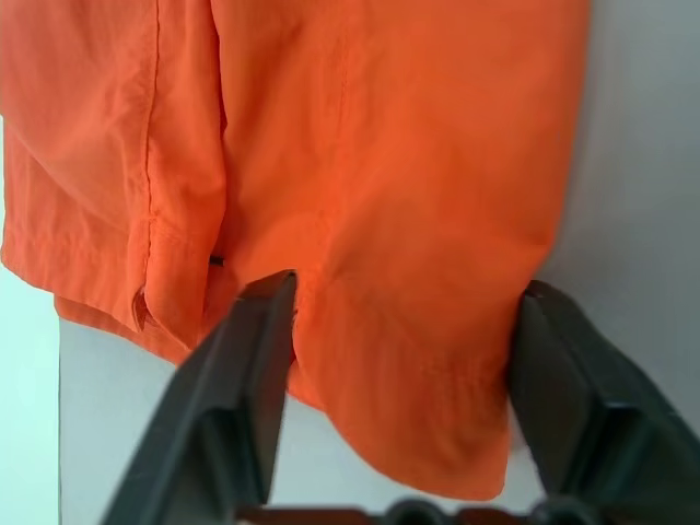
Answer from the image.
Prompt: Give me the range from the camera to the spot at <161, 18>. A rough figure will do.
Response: 13 cm

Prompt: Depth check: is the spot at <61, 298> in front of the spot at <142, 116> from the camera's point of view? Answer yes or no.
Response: no

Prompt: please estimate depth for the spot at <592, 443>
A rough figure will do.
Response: 7 cm

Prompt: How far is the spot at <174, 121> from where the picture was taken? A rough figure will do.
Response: 13 cm

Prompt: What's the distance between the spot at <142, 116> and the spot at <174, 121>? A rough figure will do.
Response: 1 cm

